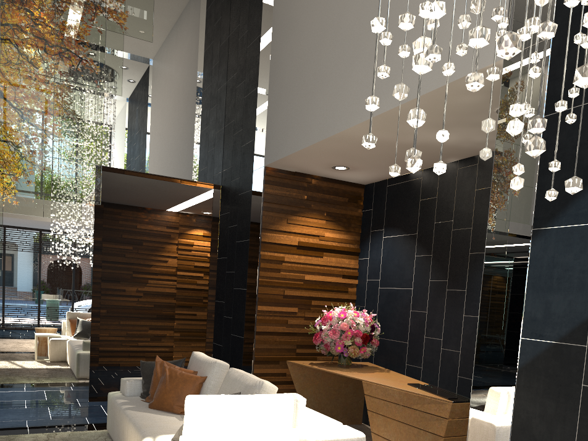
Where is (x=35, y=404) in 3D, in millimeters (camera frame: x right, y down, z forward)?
(-2971, 2074, 5838)

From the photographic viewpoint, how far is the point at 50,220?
6.23m

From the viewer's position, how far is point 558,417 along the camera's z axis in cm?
241

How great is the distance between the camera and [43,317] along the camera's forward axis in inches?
238

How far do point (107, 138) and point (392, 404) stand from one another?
4.55m

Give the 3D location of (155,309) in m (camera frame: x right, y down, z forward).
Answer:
(-2.48, 1.57, 9.51)

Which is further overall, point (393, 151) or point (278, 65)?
point (278, 65)

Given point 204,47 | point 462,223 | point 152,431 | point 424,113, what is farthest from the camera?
point 204,47

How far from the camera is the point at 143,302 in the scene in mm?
9428

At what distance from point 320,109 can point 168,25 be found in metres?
3.04

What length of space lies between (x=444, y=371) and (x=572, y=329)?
2.59 metres

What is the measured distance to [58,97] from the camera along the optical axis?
5.56m

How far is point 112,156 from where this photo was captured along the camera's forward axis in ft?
21.7

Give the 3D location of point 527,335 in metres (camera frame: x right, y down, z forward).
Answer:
(1.20, 0.58, 2.65)

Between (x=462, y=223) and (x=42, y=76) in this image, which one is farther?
(x=42, y=76)

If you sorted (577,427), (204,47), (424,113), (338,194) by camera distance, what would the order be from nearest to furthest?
(424,113) < (577,427) < (338,194) < (204,47)

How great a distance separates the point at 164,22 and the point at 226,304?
11.3ft

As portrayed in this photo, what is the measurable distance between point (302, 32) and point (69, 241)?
134 inches

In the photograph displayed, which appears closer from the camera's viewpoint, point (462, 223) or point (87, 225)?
point (462, 223)

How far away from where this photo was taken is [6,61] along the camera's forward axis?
5.39 metres

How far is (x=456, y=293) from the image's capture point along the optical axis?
4.92 meters

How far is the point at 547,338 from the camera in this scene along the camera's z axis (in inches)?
100

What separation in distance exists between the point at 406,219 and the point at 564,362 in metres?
3.38
